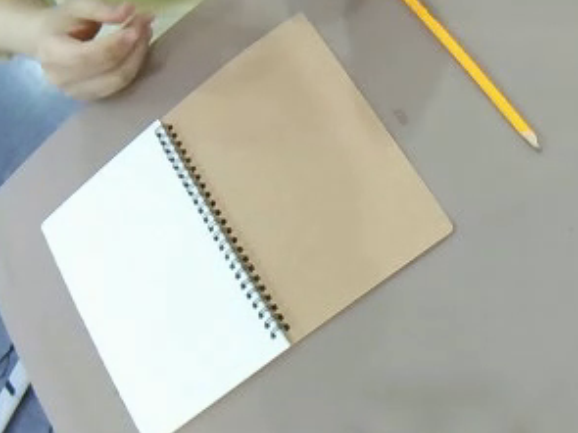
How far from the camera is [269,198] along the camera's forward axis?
51.0 centimetres

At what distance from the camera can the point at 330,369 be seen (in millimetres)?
474

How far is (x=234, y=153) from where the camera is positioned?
1.731 ft

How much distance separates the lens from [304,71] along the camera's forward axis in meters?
0.52

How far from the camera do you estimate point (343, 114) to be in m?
0.50

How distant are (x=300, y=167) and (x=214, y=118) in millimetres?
85

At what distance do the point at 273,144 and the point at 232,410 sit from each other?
0.19 metres

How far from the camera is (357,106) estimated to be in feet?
1.63

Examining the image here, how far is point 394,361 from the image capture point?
0.46 m

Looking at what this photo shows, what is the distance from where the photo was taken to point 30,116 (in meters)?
1.79

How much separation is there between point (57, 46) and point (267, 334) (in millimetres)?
272

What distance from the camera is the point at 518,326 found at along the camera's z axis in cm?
42.9

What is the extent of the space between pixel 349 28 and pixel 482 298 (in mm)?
220

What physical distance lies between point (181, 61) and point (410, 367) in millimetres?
300

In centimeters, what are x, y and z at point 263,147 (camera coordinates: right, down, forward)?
(-1.9, -5.0, 51.9)

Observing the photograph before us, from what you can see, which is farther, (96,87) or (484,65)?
(96,87)

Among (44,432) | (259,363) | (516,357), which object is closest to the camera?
(516,357)

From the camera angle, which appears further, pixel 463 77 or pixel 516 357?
pixel 463 77

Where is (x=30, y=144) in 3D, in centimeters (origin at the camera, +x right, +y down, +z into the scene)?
(-67.9, -19.3, 176.9)

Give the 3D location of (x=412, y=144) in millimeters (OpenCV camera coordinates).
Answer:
(83, -50, 477)

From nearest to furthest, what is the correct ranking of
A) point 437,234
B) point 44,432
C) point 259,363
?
point 437,234
point 259,363
point 44,432

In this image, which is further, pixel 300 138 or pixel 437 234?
pixel 300 138

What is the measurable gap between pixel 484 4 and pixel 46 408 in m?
0.47
